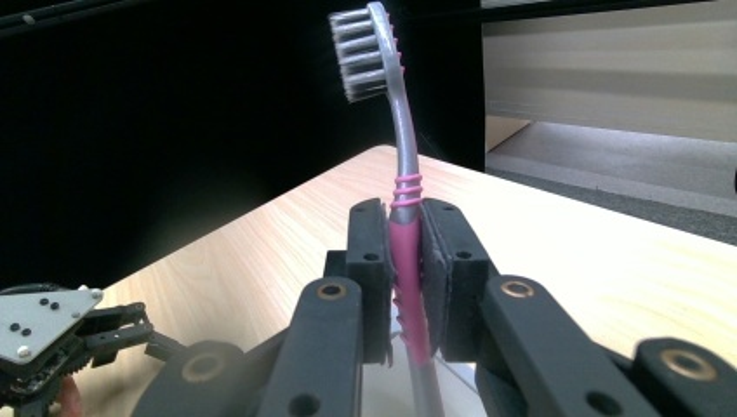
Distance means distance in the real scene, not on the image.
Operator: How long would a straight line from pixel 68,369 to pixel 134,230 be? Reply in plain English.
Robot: The distance separating pixel 68,369 and pixel 134,230 is roughly 86.9 centimeters.
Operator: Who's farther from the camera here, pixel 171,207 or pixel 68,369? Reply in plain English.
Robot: In terms of distance to the camera, between pixel 171,207 and pixel 68,369 the larger belongs to pixel 171,207.
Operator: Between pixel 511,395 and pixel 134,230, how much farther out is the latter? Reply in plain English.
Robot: Compared with pixel 511,395, pixel 134,230 is farther from the lens by 97.5 centimeters.
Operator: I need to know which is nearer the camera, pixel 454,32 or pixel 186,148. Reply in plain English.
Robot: In this photo, of pixel 454,32 and pixel 186,148, the one closer to the camera is pixel 186,148.
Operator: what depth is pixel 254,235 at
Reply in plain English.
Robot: The camera sees pixel 254,235 at a depth of 51.7 centimeters.
